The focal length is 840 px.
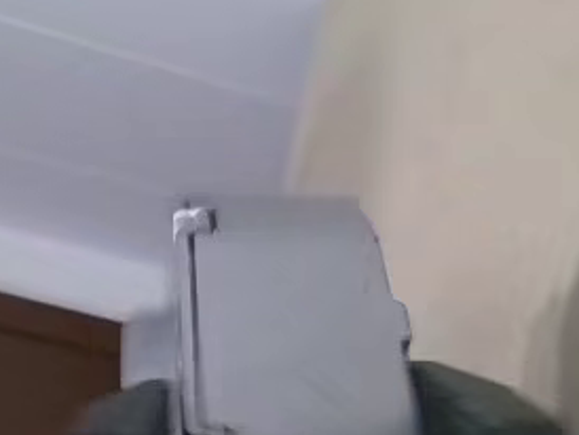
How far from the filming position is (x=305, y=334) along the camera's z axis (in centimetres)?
9.6

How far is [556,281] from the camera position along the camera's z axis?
0.805ft

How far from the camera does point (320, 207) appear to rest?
0.11 m

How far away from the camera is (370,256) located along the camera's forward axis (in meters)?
0.10

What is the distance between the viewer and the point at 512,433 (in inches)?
3.10

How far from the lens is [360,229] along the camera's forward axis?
0.359 feet

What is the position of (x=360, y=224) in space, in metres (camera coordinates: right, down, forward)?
(0.009, 0.001, 0.110)

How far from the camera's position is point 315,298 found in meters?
0.10

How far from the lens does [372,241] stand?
108 mm

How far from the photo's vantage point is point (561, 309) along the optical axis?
9.42 inches
